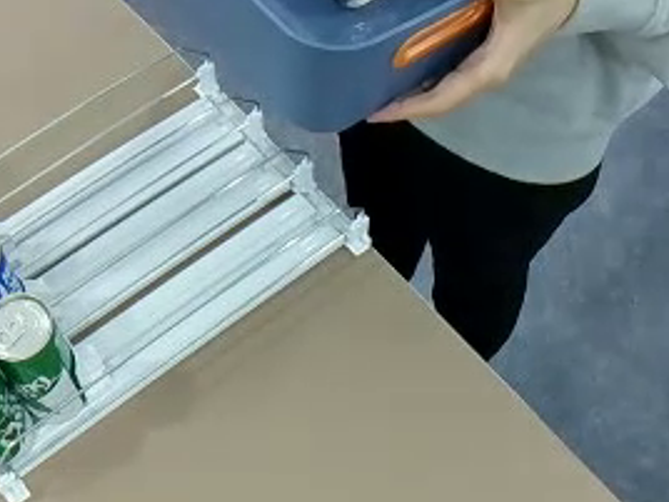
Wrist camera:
depth of the surface at (141, 246) relative to the blue tub at (288, 63), how much more
Tell me briefly.
27.1 cm.

How far from the blue tub at (288, 63) is the surface at (388, 460)? Tell me briefly.
The distance is about 34.2 cm.

I want to know how far the surface at (388, 460) is from the camera. Tell me briefly.
70.2 cm from the camera.

Figure out the depth difference between the surface at (500, 101) and the closer surface at (522, 38)
Tell me briefly.
That's about 24.8 cm.

how far away is the surface at (565, 101) from the camera in this shot
Tell me briefly.
Around 76.8 cm.

Measure how far the surface at (141, 246) and the surface at (505, 495) are from each other. Tell me briefly.
About 37.8 cm apart.

How far off is the surface at (505, 495) from whoever took this picture? Tell me briefly.
It's roughly 69.1 cm from the lens.

the depth at the surface at (101, 223)? Tell me briefly.
I'd say 79.1 cm.

